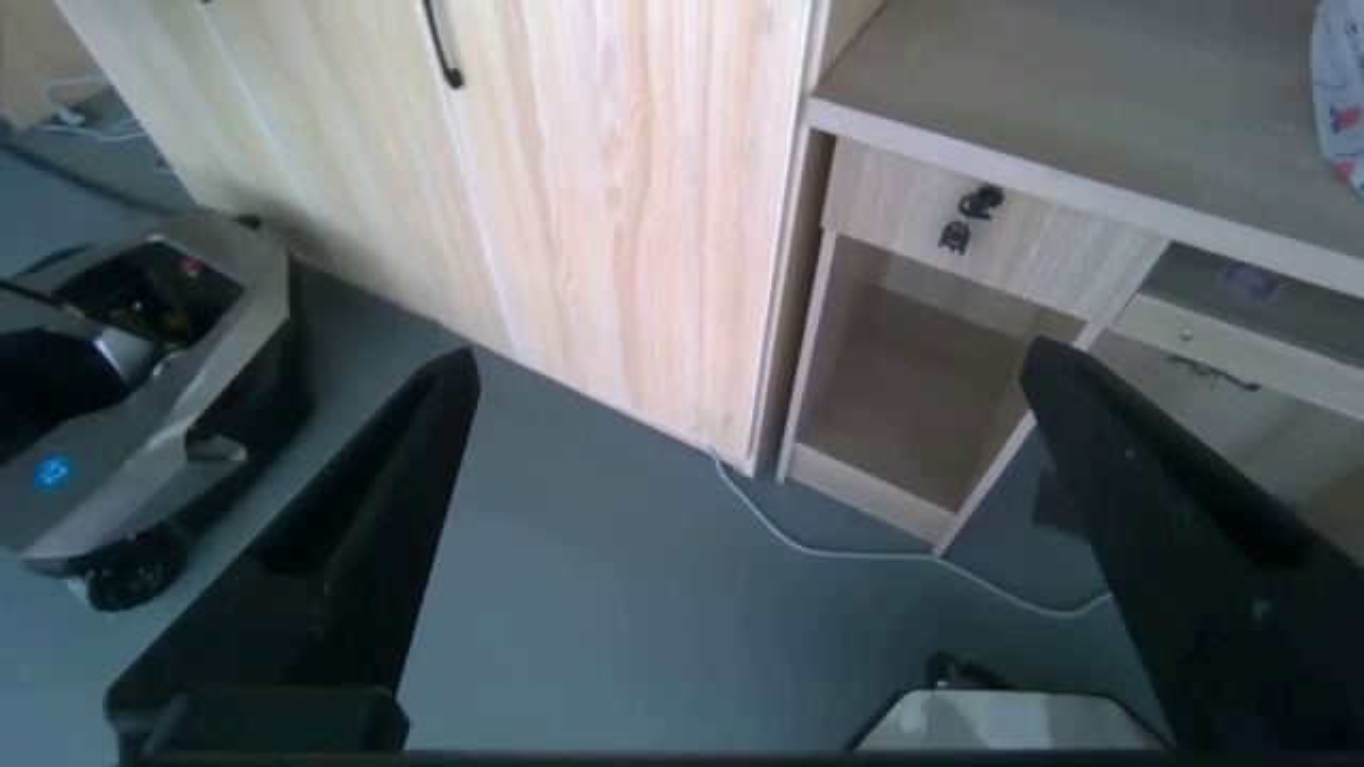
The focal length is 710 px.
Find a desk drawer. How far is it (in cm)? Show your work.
Location: (1058, 256)
Edge pixels: (829, 185), (1138, 283)
Size in the image = sqrt((1138 - 829)^2 + (283 - 185)^2) = 324 px
Physical size ≈ 29.7 cm
Distance = focal length * physical size / size in the image = 710 * 29.7 / 324 = 65.1 cm
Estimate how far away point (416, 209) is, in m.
1.056
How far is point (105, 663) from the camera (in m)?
0.981
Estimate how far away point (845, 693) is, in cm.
100.2
